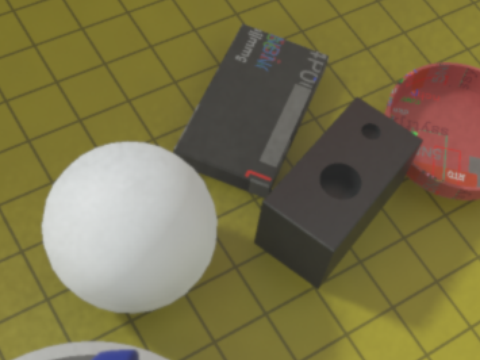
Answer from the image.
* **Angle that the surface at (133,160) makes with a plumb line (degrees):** 69
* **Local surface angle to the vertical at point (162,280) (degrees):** 21
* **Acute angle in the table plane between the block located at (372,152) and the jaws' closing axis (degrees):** 53
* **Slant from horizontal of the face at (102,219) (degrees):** 26
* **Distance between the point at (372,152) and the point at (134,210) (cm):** 9
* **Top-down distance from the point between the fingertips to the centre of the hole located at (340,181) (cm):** 10
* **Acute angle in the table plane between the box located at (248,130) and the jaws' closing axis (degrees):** 68
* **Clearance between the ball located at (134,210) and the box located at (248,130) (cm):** 2
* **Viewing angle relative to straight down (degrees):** 32
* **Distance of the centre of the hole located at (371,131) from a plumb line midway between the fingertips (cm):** 13
